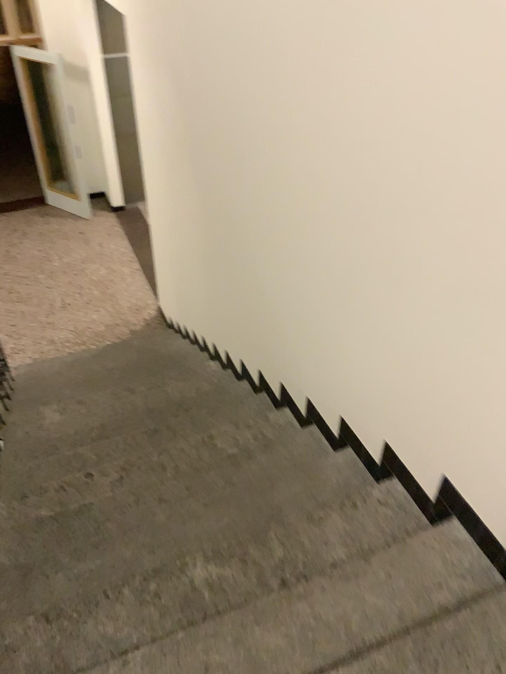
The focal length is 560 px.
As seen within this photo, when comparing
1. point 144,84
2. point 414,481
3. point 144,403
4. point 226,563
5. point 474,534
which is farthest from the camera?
point 144,84

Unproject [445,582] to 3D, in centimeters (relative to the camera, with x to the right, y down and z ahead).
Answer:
(57, 75, 166)

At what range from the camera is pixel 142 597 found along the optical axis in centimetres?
179

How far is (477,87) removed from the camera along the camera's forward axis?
1338 millimetres

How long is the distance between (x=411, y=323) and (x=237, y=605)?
1.03 metres

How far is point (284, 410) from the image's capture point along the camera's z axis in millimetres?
3033

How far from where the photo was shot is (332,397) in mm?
2508

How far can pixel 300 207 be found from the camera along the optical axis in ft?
7.74

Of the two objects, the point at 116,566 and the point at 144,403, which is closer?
the point at 116,566

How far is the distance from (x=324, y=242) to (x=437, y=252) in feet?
2.23

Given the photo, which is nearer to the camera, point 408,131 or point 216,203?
point 408,131

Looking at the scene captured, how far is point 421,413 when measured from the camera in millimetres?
1890

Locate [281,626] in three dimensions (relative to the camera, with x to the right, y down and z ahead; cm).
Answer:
(8, 83, 157)

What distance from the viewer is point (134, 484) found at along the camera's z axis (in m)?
2.56

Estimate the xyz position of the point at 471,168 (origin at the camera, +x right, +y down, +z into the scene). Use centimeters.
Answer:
(55, -41, 141)

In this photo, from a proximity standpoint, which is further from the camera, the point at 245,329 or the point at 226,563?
the point at 245,329

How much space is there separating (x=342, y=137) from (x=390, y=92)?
31 centimetres

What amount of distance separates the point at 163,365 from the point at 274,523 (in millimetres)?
2510

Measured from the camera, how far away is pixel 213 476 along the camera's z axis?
2.51m

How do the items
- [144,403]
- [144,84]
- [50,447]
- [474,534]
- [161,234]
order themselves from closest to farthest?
[474,534] < [50,447] < [144,403] < [144,84] < [161,234]

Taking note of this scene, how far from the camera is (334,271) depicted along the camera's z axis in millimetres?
2219

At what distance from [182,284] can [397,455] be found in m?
2.91

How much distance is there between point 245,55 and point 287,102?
17.0 inches
